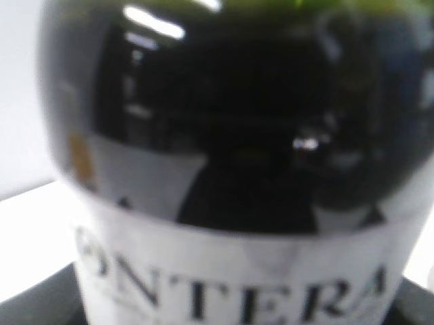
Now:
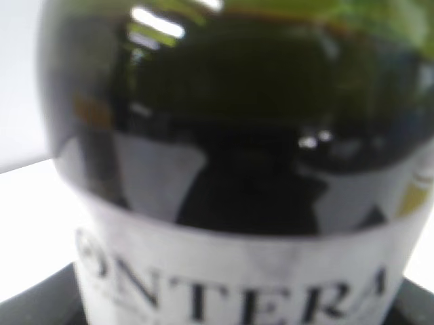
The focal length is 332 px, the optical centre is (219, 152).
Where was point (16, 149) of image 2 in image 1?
[13, 175]
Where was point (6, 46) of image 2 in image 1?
[4, 95]
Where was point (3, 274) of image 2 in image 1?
[5, 278]
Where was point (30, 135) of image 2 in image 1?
[25, 163]
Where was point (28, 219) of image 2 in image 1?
[23, 234]
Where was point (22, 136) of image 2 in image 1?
[17, 165]
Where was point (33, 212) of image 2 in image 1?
[27, 229]
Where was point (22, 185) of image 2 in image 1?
[18, 206]
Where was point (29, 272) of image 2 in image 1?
[24, 277]
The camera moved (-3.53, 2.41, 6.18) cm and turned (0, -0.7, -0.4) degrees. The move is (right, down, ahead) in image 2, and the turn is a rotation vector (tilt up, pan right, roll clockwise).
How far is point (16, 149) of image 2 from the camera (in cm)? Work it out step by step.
In image 1: (13, 175)
Lens distortion: small
With the camera's turn undone = (13, 175) rotated by (0, 0.7, 0.4) degrees = (18, 173)
Parallax in y = 173 - 149 = 24 px
Pixels from centre = 173 - 152 = 21 px
Depth = (focal length * move down - pixels from centre * move ahead) / parallax = (332 * 2.41 - 21 * 6.18) / 24 = (800.12 - 129.78) / 24 = 670.34 / 24 = 27.9 cm
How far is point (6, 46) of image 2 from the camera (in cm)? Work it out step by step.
In image 1: (4, 95)
Lens distortion: small
With the camera's turn undone = (4, 95) rotated by (0, 0.7, 0.4) degrees = (10, 94)
Parallax in y = 94 - 46 = 48 px
Pixels from centre = 94 - 152 = -58 px
Depth = (focal length * move down - pixels from centre * move ahead) / parallax = (332 * 2.41 - (-58) * 6.18) / 48 = (800.12 - (-358.44)) / 48 = 1158.56 / 48 = 24.1 cm
